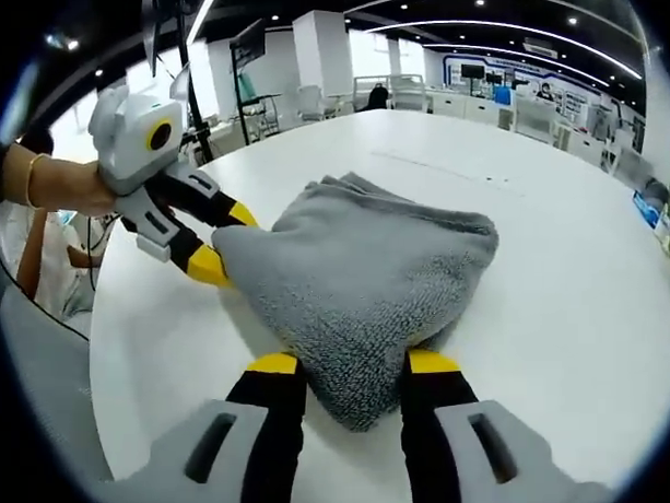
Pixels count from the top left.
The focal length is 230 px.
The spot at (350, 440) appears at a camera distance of 10 cm.
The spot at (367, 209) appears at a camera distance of 20 cm.
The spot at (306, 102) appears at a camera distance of 298 cm.
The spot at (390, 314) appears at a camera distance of 10 cm.
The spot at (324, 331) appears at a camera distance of 10 cm.
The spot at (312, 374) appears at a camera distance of 9 cm.
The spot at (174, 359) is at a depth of 14 cm.
